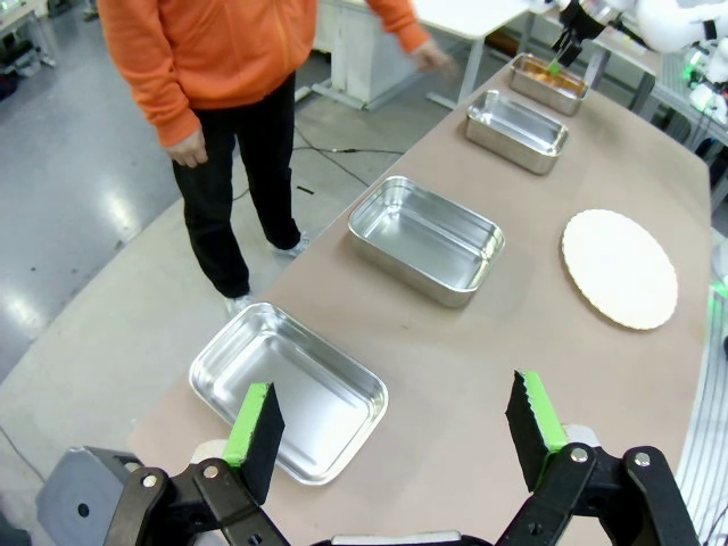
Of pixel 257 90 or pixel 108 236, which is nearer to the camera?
pixel 257 90

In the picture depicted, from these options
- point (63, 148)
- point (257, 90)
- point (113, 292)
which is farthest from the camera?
point (63, 148)

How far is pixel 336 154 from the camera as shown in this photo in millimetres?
2012

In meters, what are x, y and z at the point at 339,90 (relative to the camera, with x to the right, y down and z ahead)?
(-0.146, -1.141, 2.319)

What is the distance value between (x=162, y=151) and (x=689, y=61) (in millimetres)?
3295

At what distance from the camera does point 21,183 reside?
1854mm

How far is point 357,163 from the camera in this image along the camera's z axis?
198.1cm

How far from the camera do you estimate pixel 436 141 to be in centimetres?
70.0

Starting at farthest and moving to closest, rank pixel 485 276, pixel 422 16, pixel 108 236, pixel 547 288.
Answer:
pixel 108 236 → pixel 422 16 → pixel 547 288 → pixel 485 276

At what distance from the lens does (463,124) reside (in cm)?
73.6

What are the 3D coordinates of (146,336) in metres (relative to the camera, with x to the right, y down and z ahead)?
(-0.846, 0.222, 1.445)

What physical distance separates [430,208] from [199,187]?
27.01 inches

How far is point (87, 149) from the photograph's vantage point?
6.615 feet

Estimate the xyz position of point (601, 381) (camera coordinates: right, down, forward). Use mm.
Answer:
(311, 134, 468)

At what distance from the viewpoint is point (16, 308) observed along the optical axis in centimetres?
143.8

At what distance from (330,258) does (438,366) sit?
199 mm

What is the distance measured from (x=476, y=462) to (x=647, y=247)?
0.475 meters

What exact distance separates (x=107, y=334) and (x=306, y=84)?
187.5 centimetres

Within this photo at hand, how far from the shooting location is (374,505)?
0.383 meters

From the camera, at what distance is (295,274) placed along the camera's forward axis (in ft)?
1.729

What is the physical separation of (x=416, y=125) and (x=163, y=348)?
171.0 centimetres

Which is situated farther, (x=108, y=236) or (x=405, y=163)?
(x=108, y=236)

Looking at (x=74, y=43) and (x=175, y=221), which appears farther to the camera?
(x=74, y=43)
